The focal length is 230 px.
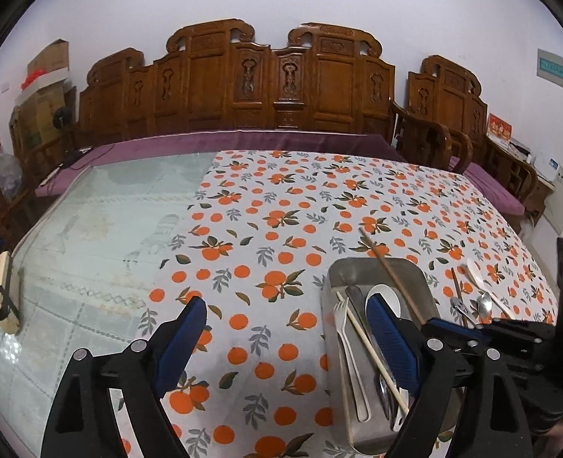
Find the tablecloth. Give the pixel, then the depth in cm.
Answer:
[280, 213], 40.1 cm

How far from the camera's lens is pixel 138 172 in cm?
53.7

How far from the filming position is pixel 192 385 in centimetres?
18.3

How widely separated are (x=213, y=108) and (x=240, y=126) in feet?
0.643

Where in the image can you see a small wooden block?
[3,292]

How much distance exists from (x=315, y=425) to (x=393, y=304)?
16.2 centimetres

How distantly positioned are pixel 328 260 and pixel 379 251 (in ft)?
0.290

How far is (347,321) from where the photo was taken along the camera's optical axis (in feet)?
0.807

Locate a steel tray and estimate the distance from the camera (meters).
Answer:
[340, 277], 0.268 meters

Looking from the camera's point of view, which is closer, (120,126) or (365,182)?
(365,182)

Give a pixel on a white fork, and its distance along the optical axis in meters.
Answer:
[344, 319], 0.247 meters

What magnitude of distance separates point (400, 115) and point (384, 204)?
843 mm

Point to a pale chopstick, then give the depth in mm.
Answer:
(366, 341), 217 mm

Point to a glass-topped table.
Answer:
[108, 221]

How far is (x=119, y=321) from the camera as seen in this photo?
22.9cm

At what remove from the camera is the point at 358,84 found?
1036 millimetres

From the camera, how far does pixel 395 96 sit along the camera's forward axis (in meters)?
1.093

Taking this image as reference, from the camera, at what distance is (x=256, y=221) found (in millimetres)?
382

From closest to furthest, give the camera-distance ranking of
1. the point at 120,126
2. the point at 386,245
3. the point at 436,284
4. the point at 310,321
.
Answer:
the point at 310,321 → the point at 436,284 → the point at 386,245 → the point at 120,126

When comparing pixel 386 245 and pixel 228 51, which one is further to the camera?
pixel 228 51

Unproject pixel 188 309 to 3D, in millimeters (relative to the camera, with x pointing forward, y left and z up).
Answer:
(99, 45, -38)

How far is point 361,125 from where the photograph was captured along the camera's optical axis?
113.3 centimetres

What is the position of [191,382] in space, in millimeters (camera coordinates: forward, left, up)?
(185, 94, -156)
